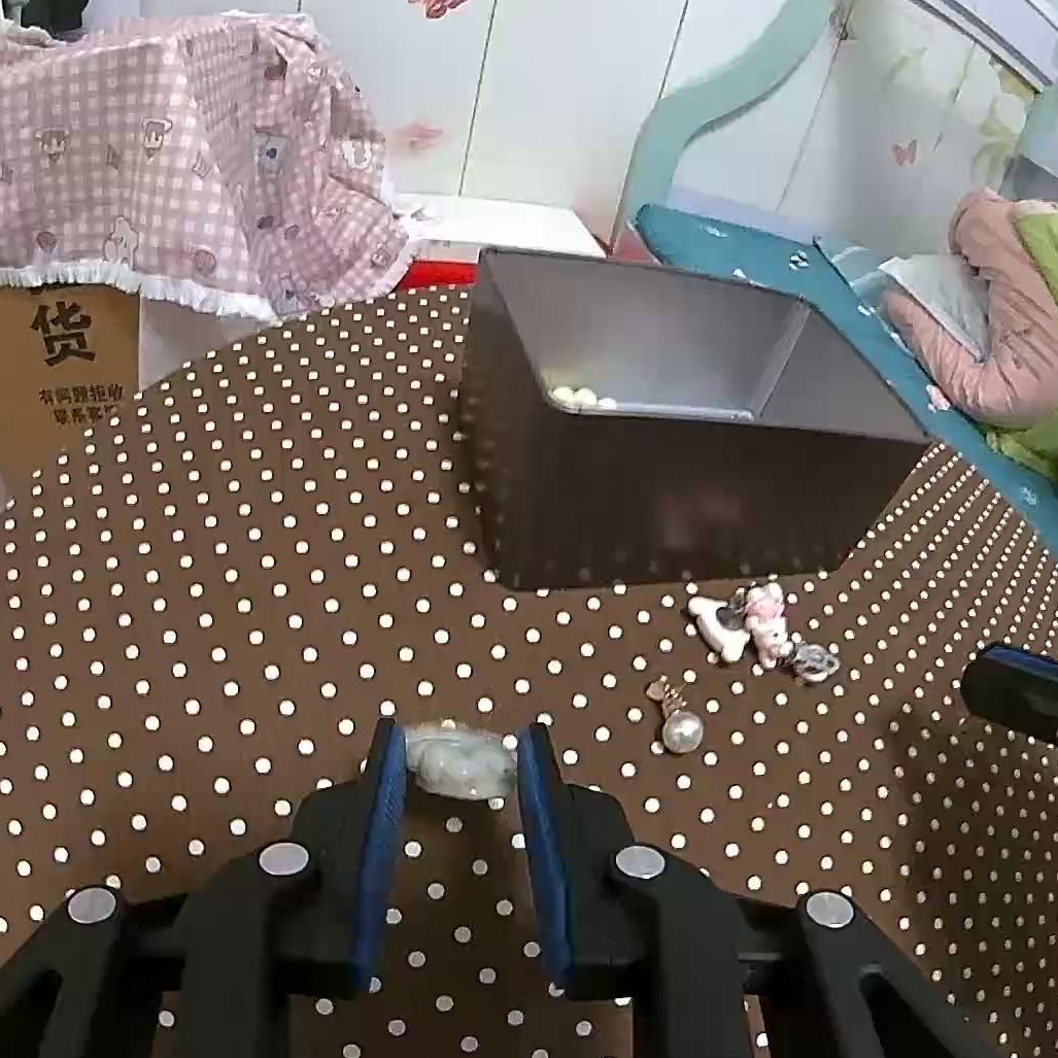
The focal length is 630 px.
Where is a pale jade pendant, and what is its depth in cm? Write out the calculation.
Position in the image: (461, 761)
Edge pixels: (457, 799), (461, 727)
Size in pixels = √((461 − 457)² + (799 − 727)²) = 72 px
Real size ≈ 1.5 cm
Depth = focal length × real size ÷ size in pixels = 630 × 1.5 ÷ 72 = 13.1 cm
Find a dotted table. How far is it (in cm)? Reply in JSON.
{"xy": [172, 620], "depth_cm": 16.8}
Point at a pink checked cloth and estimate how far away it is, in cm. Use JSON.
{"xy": [121, 177], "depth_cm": 53.7}
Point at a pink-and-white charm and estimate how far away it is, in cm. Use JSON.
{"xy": [759, 625], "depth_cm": 18.0}
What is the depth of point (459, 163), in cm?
118.3
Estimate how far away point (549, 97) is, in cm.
105.6
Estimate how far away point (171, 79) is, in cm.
45.5
